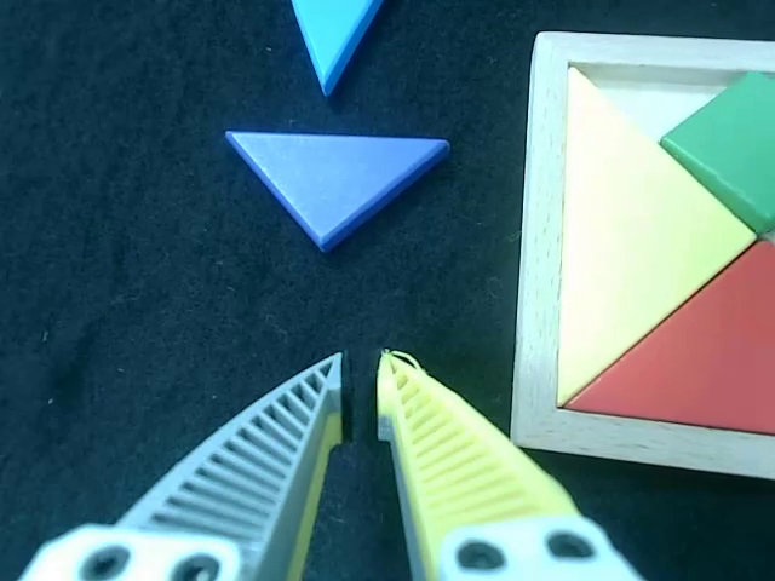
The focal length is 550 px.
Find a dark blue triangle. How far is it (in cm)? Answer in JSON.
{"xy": [333, 178], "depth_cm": 15.4}
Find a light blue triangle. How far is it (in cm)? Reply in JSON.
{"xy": [336, 34], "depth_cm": 17.0}
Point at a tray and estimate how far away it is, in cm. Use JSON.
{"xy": [533, 242], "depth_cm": 15.0}
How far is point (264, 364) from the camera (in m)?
0.152
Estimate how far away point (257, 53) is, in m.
0.177
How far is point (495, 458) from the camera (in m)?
0.095
